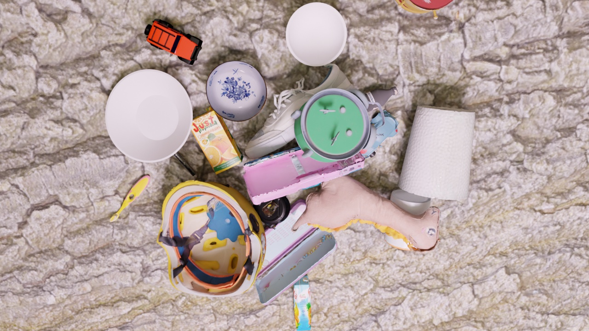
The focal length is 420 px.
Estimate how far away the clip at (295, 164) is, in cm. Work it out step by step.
Edges: (267, 155), (319, 184)
Actual span ≈ 12.2 cm
Span in pixels = sqrt((319 - 267)^2 + (184 - 155)^2) = 60 px
Distance = focal length * actual span / span in pixels = 420 * 12.2 / 60 = 85.4 cm
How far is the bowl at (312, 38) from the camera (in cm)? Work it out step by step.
Edges: (316, 2), (316, 66)
Actual span ≈ 11.9 cm
Span in pixels = 66 - 2 = 64 px
Distance = focal length * actual span / span in pixels = 420 * 11.9 / 64 = 78.1 cm
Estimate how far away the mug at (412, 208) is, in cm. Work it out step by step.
Edges: (412, 193), (395, 248)
Actual span ≈ 11.8 cm
Span in pixels = sqrt((412 - 395)^2 + (248 - 193)^2) = 58 px
Distance = focal length * actual span / span in pixels = 420 * 11.8 / 58 = 85.4 cm
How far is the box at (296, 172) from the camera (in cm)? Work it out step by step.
Edges: (247, 191), (361, 154)
Actual span ≈ 22.5 cm
Span in pixels = sqrt((361 - 247)^2 + (191 - 154)^2) = 120 px
Distance = focal length * actual span / span in pixels = 420 * 22.5 / 120 = 78.8 cm
